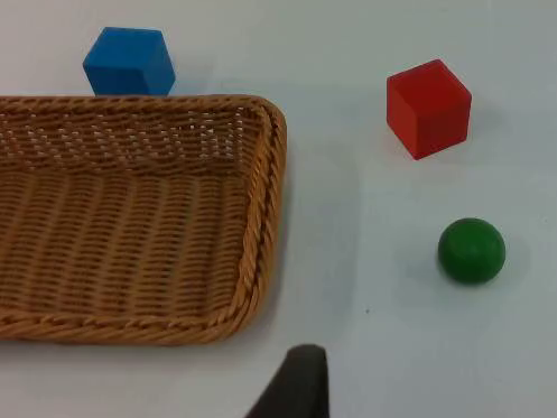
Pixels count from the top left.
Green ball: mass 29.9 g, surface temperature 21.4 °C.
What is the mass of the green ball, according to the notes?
29.9 g
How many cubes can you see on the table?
There are two cubes on the table.
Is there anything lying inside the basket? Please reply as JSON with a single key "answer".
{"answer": "no"}
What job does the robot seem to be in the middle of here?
Putting objects into a basket
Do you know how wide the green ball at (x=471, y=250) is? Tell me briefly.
Best guess: 4.4 cm.
